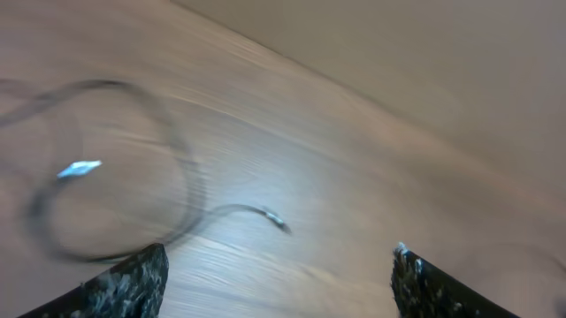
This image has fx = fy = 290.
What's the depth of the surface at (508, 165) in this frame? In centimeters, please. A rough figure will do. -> 73
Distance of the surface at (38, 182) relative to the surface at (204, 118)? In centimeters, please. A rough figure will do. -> 25
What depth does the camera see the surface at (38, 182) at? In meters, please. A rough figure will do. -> 0.40
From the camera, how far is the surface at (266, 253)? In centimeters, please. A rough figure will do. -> 49
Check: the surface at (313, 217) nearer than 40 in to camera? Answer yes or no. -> yes
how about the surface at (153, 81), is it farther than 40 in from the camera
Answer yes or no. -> no
